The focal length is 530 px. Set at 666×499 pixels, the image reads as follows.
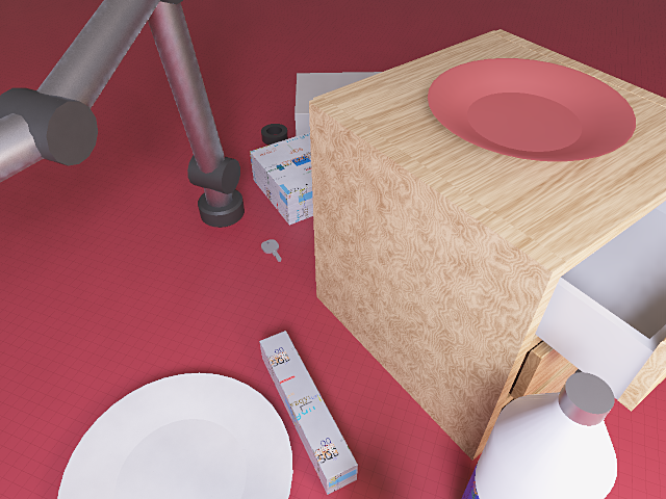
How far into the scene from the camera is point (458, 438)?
24.73 inches

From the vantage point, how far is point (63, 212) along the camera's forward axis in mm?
944

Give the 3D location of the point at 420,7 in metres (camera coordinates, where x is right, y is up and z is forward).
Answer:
(0.268, 0.736, 1.612)

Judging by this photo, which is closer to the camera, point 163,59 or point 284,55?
point 163,59

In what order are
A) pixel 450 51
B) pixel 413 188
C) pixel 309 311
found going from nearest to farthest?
pixel 413 188
pixel 450 51
pixel 309 311

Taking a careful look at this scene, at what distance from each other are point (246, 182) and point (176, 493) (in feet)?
1.878

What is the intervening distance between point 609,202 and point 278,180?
1.838ft

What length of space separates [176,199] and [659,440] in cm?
82.2

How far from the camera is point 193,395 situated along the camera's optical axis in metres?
0.671

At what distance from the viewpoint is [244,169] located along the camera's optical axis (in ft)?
3.383

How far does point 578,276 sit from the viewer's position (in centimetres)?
52.6

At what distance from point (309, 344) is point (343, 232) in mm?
191

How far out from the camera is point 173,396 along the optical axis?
0.670m

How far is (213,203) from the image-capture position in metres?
0.893

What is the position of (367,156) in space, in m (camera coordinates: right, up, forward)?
(0.035, 0.092, 0.525)

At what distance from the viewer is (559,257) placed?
40.4cm

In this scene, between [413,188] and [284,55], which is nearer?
[413,188]
